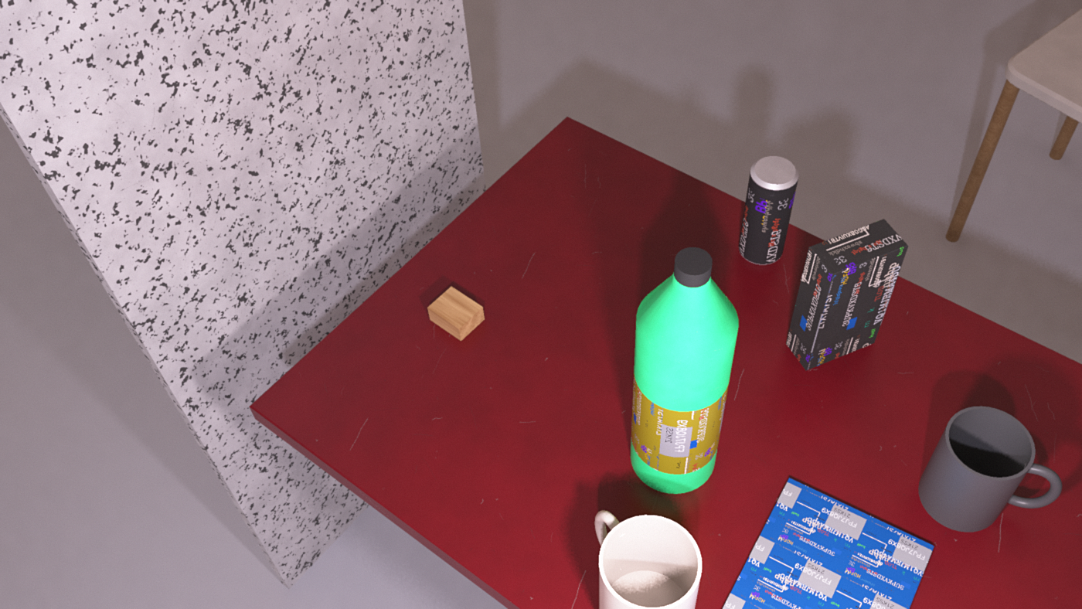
Straight-line distance, the block at [456, 313] to point [739, 586]: 0.43 metres.
Comparing how far the block at [456, 313] and the mug at [987, 454] are from the camera, the farther is the block.
The straight-line distance between the mug at [987, 454] and the box at [845, 293] is 0.21 metres.
In this image, the depth of point [679, 5] is roughly 2.78 metres.
